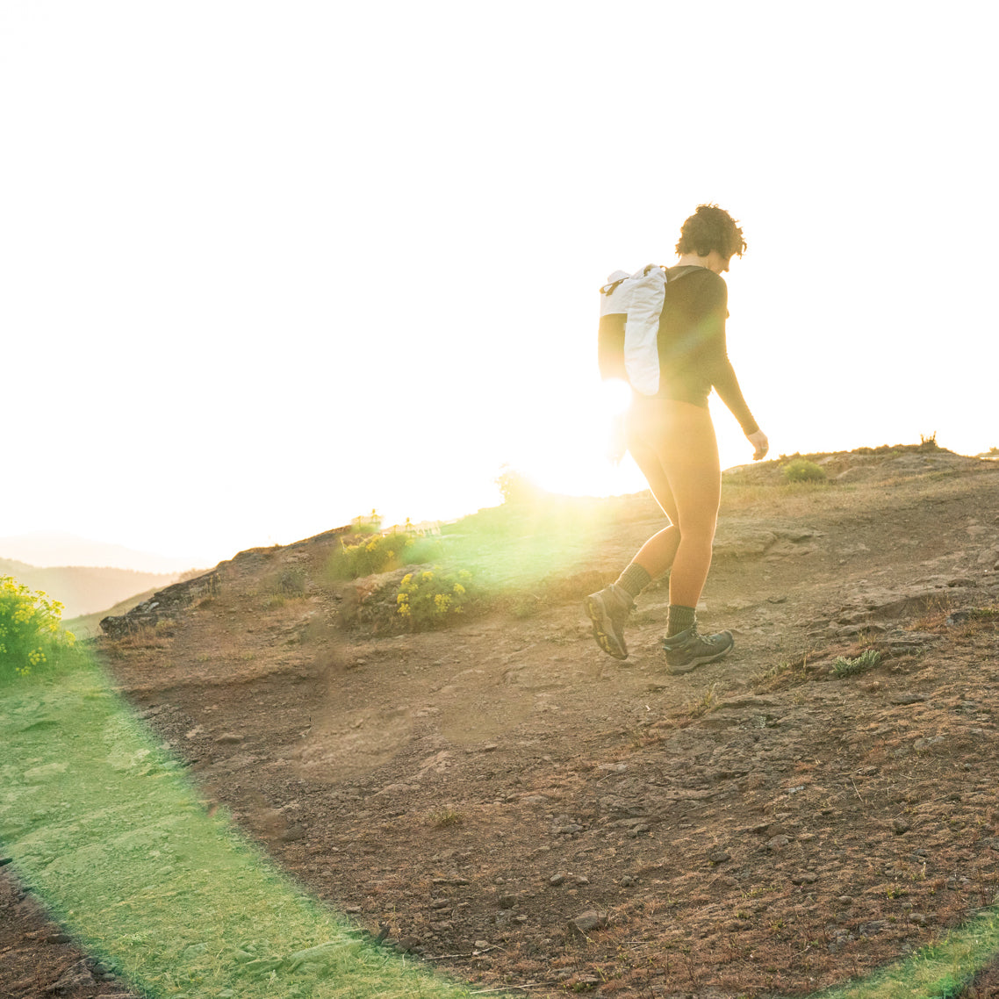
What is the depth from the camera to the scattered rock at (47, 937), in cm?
276.9
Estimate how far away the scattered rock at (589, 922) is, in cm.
224.6
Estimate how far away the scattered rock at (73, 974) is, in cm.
231.8
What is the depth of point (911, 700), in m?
3.181
